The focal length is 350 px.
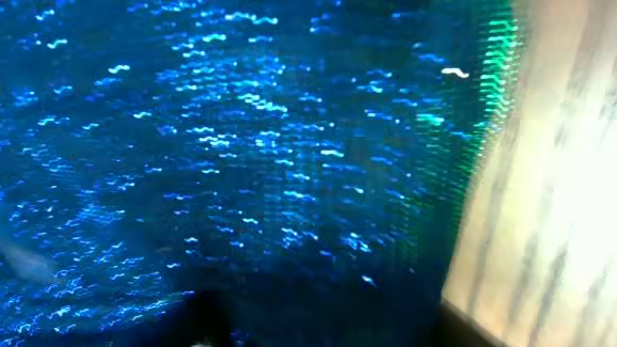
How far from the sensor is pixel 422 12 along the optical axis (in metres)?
0.09

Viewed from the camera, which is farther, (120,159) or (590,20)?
(120,159)

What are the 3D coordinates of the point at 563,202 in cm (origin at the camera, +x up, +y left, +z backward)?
(-0.9, -7.5, -10.0)

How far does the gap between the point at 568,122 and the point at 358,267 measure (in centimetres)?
7.2

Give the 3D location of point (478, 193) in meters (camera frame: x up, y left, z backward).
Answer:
(-0.006, -0.052, -0.104)

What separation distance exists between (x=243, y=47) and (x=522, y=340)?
0.13 metres

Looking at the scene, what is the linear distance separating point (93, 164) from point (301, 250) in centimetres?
7.2

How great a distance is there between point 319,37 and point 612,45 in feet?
0.24

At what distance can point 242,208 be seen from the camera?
0.11 m

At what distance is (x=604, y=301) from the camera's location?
106mm

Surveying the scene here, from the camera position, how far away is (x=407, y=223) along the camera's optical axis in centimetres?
10.5

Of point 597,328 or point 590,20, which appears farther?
point 597,328

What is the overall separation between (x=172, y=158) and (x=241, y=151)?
0.075ft

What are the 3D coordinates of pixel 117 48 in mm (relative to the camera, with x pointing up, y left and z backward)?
(37, 56, -101)

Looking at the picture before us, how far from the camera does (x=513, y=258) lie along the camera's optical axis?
0.359ft

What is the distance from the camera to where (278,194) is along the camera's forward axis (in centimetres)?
10.6

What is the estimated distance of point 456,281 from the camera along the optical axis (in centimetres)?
11.6

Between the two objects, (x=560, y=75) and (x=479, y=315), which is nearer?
(x=560, y=75)

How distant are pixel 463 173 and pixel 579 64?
1.58 inches

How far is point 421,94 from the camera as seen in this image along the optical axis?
0.10 metres

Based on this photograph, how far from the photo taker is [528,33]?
8.9cm
